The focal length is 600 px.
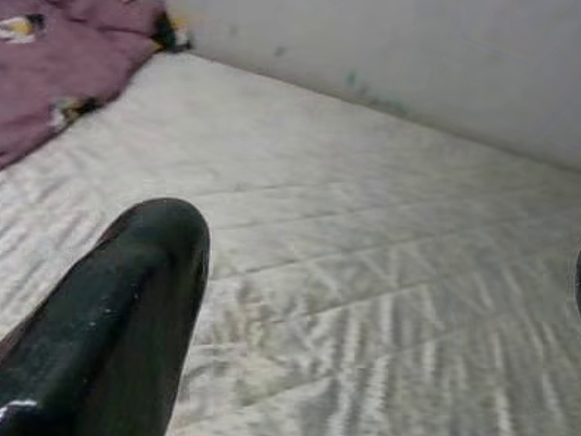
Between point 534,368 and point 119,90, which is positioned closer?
point 534,368

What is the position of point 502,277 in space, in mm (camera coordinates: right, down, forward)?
(335, 95, 920)

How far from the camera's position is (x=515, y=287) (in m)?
0.904

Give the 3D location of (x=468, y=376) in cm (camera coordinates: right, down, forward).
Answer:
(21.5, 19.1, 70.8)

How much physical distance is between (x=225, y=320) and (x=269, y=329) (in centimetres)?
5.1

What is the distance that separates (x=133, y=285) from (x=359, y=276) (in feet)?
2.539

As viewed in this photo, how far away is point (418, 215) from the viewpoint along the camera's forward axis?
1037mm

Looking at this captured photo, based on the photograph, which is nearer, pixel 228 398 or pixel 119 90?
pixel 228 398

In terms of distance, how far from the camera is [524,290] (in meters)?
0.905

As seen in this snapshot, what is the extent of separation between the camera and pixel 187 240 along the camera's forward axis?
93mm

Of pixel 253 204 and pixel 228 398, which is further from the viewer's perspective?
pixel 253 204

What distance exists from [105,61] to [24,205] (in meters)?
0.498

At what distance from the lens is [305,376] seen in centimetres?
65.3

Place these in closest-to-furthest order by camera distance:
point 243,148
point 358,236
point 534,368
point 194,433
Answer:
1. point 194,433
2. point 534,368
3. point 358,236
4. point 243,148

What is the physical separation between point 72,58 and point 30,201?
45.8 centimetres

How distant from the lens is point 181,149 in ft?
3.429

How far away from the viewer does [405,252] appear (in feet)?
3.012

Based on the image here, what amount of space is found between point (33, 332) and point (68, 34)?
4.361 ft

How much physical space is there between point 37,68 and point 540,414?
989mm

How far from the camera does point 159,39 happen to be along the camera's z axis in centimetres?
141.1

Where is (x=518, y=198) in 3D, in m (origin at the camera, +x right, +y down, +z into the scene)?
(0.479, -0.042, 1.212)

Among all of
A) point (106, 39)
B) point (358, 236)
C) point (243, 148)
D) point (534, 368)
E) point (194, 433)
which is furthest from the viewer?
point (106, 39)

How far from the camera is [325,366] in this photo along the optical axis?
0.675 metres
